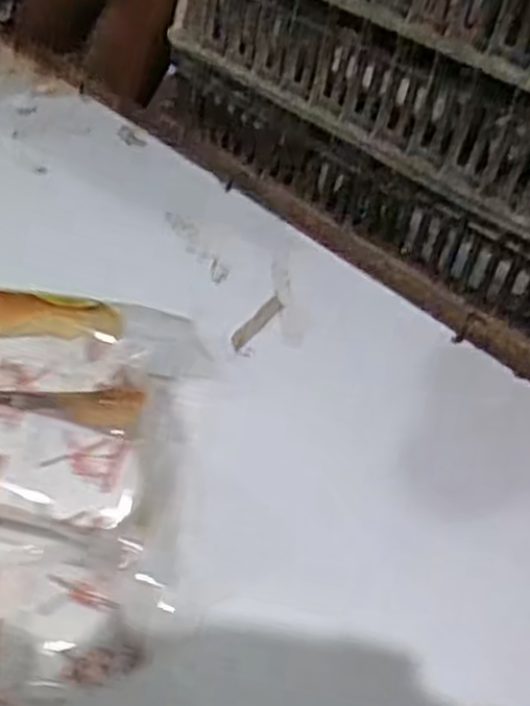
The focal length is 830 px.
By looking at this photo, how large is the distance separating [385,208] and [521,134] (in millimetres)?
125

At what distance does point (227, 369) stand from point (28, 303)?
0.163 metres

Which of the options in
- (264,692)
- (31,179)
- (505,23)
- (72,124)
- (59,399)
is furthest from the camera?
(72,124)

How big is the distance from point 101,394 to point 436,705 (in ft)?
0.750

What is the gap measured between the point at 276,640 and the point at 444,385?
257mm

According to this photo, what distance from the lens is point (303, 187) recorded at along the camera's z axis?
750mm

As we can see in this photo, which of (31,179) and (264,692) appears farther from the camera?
(31,179)

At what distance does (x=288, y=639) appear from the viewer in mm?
406

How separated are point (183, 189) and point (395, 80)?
0.191 m

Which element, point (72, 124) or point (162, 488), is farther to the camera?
point (72, 124)

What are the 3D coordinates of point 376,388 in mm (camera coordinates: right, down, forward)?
(74, 26, 585)

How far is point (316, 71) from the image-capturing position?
0.708 metres

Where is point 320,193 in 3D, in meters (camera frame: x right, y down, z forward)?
(0.044, -0.134, 0.743)

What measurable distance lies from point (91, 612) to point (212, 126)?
0.545m

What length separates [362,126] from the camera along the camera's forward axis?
2.306ft

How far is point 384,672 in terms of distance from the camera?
1.332 feet

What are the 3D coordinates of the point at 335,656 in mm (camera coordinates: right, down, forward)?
(35, 152, 407)

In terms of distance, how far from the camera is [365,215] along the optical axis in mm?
719

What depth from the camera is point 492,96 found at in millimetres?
615

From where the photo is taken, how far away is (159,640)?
379mm

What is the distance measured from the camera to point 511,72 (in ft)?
1.975

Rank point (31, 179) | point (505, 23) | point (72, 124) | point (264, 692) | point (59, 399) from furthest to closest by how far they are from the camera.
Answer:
point (72, 124) → point (31, 179) → point (505, 23) → point (59, 399) → point (264, 692)

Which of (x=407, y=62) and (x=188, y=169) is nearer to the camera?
(x=407, y=62)
